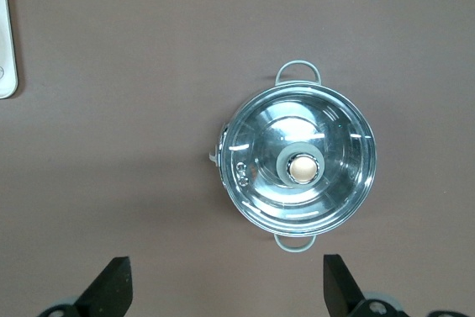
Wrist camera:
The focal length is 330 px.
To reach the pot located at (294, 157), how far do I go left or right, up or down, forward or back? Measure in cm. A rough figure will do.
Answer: right: 8 cm, up: 0 cm and forward: 30 cm
